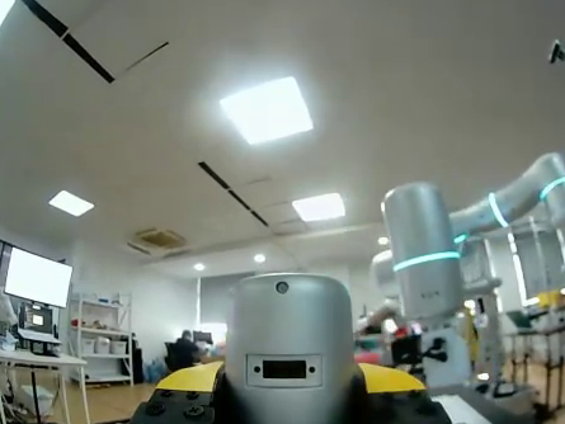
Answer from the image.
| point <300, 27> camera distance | 145.5 cm |
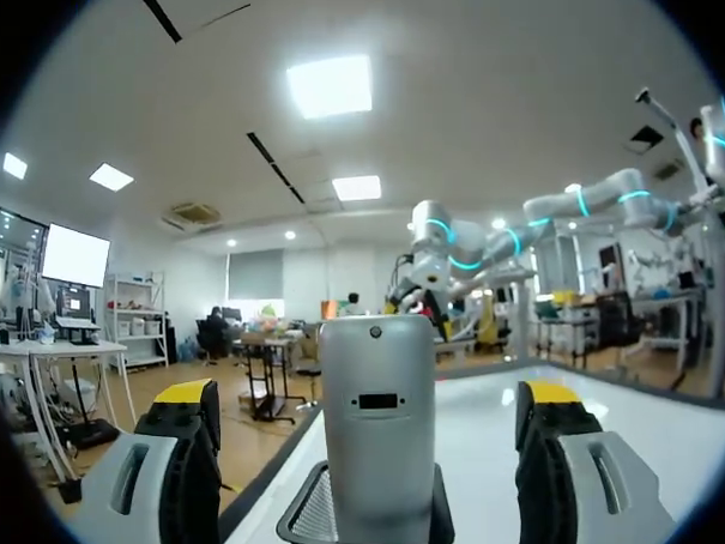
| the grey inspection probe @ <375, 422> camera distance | 8.3 cm |
